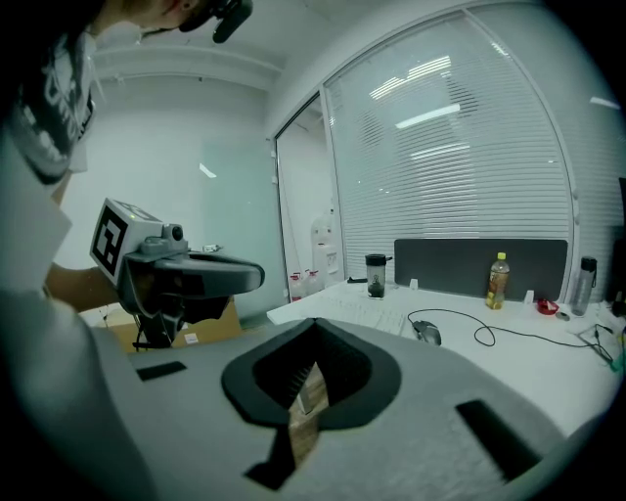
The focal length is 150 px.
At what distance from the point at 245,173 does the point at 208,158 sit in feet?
1.56

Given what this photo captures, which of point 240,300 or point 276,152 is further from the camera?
point 276,152

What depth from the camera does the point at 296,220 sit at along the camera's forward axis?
2222mm

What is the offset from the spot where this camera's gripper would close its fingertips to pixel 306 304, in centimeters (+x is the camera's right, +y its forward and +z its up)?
(-2.8, 52.9, -21.4)

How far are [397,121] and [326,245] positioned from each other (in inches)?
73.97

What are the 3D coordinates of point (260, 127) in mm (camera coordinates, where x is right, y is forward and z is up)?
(-727, 1608, 1601)

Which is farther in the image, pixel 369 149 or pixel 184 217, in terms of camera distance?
pixel 184 217

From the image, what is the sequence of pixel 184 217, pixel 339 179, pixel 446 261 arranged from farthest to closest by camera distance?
pixel 184 217, pixel 339 179, pixel 446 261

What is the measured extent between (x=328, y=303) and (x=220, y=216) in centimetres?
148.3

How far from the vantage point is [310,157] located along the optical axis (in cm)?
236.1

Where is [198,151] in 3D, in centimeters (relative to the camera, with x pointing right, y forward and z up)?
(-134.4, 125.5, 109.5)

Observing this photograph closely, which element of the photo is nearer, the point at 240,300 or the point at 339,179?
the point at 339,179

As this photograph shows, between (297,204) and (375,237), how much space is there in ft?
5.39

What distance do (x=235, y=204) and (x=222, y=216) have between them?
0.637 ft

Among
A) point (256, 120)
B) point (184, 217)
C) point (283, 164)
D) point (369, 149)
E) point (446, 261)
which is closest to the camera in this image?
point (446, 261)

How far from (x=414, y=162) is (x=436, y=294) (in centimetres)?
65.0

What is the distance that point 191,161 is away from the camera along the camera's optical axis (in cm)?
123.1

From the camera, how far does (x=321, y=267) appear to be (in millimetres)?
2268

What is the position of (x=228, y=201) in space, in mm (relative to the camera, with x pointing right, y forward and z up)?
(-964, 1474, 502)

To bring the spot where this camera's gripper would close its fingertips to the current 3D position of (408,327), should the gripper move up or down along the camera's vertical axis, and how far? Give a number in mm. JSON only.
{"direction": "down", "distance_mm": 210}

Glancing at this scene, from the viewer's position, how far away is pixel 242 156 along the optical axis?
1.52 metres

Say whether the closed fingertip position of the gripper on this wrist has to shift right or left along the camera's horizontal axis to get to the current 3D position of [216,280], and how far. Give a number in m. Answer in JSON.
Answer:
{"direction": "left", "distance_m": 0.082}

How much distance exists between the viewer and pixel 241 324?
1523 millimetres

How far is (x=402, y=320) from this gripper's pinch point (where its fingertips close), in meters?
0.44

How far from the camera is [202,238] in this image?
1357mm

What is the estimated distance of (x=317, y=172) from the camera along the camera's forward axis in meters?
2.43

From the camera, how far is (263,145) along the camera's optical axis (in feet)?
5.36
